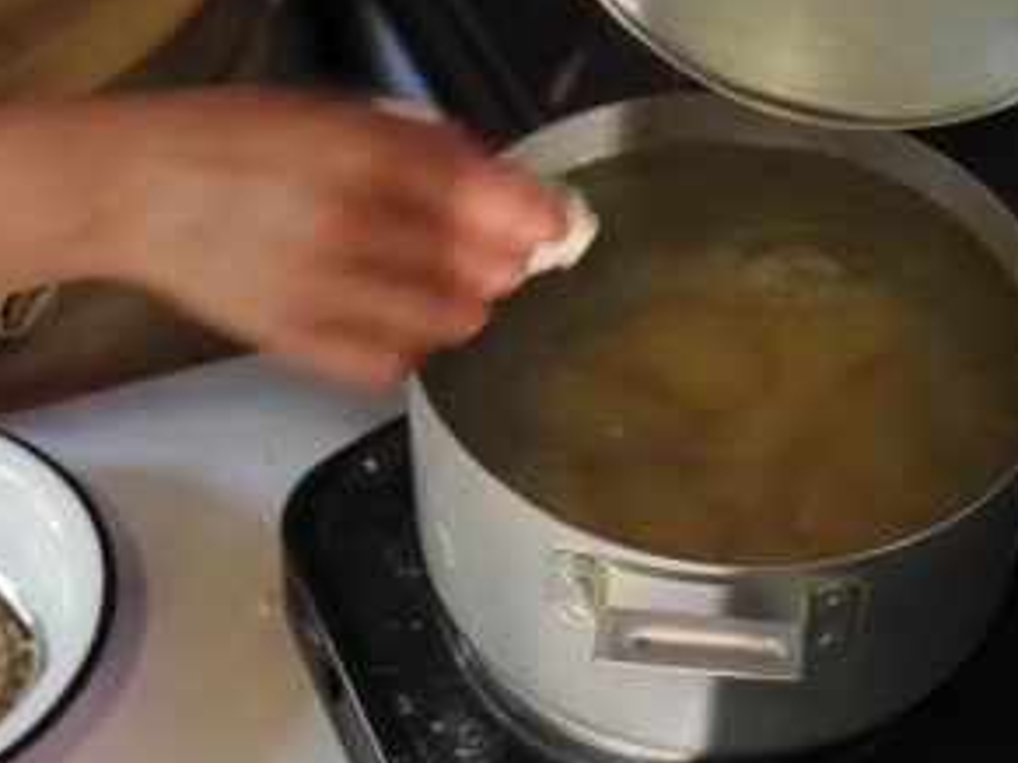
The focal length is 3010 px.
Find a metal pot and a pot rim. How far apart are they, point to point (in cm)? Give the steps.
Metal pot: at (704, 614), depth ≈ 101.9 cm
Pot rim: at (799, 134), depth ≈ 119.1 cm
Difference in the image plane ≈ 18.4 cm
Depth difference = 119.1 − 101.9 = 17.2 cm
Distance = √(difference in the image plane² + depth difference²) = √(18.4² + 17.2²) = 25.2 cm
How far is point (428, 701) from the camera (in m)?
1.193
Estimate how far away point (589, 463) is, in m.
1.121
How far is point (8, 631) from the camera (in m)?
1.303
